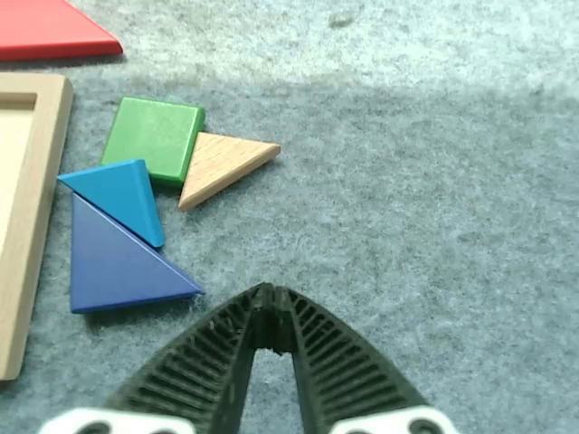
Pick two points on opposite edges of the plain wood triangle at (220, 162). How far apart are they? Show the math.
Physical size ~ 2.5 cm
Edge pixels: (202, 132), (233, 183)
Size in pixels = sqrt((233 - 202)**2 + (183 - 132)**2) = 60 px
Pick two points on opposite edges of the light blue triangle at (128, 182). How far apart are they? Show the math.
Physical size ~ 2.4 cm
Edge pixels: (107, 214), (144, 161)
Size in pixels = sqrt((144 - 107)**2 + (214 - 161)**2) = 65 px
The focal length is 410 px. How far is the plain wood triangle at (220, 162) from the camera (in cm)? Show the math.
Distance from the camera = focal length * physical size / size in pixels = 410 * 2.5 / 60 = 17.1 cm
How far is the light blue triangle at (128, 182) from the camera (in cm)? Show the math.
Distance from the camera = focal length * physical size / size in pixels = 410 * 2.4 / 65 = 15.1 cm
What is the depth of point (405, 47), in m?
0.200
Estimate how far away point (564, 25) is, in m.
0.211
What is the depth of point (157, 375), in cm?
8.6
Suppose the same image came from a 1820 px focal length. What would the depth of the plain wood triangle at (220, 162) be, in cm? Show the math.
Distance from the camera = focal length * physical size / size in pixels = 1820 * 2.5 / 60 = 75.8 cm
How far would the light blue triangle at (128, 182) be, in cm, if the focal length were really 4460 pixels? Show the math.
Distance from the camera = focal length * physical size / size in pixels = 4460 * 2.4 / 65 = 164.7 cm
